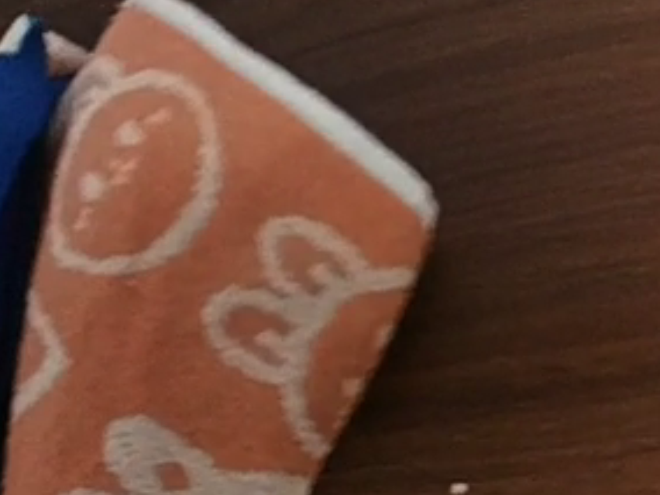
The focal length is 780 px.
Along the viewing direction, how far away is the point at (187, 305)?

around 6.7 inches

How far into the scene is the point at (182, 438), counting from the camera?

around 6.6 inches

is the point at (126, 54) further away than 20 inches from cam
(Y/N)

N

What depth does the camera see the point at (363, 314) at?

around 6.9 inches

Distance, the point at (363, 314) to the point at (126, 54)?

around 3.5 inches

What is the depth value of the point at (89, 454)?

around 6.4 inches

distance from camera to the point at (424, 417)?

around 7.5 inches

